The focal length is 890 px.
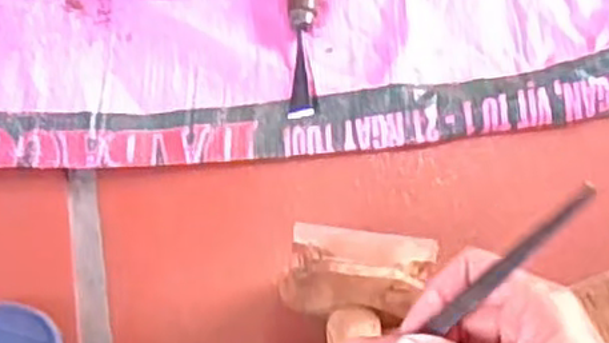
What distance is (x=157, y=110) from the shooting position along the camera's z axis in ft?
1.80

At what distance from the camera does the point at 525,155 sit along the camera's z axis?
0.54 meters

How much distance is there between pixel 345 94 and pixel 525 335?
0.712ft

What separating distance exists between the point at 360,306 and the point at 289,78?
0.16 metres

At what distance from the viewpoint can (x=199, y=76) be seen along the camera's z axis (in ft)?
1.84

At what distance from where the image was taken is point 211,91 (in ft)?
1.82

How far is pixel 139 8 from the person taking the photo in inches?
22.67

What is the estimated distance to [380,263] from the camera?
0.45 m

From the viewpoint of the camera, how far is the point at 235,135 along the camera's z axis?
545 mm

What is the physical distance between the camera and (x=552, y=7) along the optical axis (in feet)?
1.90

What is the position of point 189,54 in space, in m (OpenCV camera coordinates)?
(-0.073, -0.075, 0.566)

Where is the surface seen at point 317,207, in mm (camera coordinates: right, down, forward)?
(8, 21, 535)

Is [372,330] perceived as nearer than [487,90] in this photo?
Yes

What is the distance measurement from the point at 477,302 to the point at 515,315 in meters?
0.02

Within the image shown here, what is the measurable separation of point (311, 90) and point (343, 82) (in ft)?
0.07

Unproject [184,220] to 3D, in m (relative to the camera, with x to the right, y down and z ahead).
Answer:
(-0.071, 0.028, 0.532)

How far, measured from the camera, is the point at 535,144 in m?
0.55

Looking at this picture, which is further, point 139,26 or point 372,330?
point 139,26

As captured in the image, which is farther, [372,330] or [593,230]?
[593,230]

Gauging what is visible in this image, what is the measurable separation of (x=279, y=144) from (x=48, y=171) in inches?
5.47

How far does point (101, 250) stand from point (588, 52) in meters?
0.33
